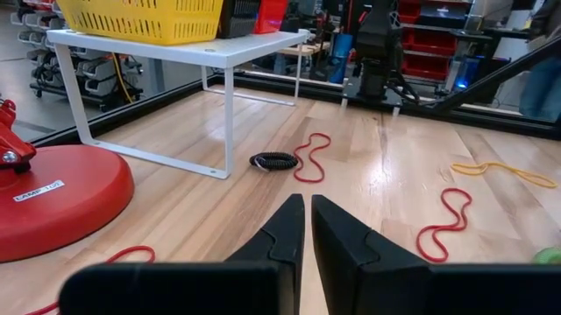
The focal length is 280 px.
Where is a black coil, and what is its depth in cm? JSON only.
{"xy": [275, 161], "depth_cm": 35.3}
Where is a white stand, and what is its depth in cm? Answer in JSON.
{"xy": [223, 53], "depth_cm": 26.6}
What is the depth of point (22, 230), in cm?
20.4
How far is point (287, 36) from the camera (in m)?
0.459
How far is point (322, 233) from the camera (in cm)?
8.6
